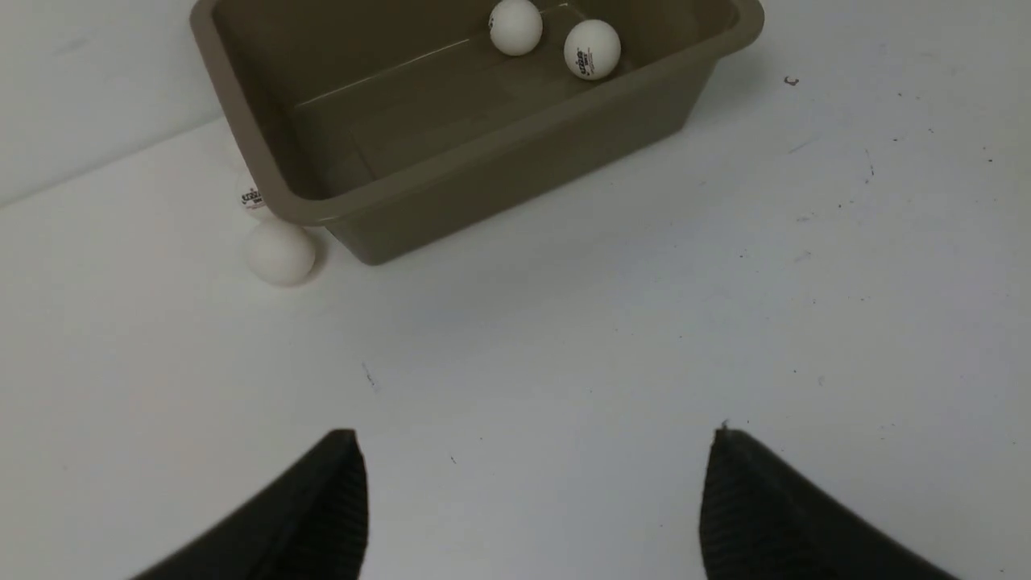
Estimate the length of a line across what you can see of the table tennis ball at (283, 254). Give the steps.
Real span ≈ 4.2 cm
Edges: (247, 238), (313, 268)
Span in pixels = √((313 − 247)² + (268 − 238)²) = 72 px
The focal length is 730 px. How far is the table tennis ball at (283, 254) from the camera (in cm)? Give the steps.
Distance = focal length × real span / span in pixels = 730 × 4.2 / 72 = 42.6 cm
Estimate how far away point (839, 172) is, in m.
0.50
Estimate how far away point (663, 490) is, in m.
0.38
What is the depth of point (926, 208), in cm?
48.2
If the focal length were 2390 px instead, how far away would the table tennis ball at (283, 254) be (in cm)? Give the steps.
Distance = focal length × real span / span in pixels = 2390 × 4.2 / 72 = 139.4 cm
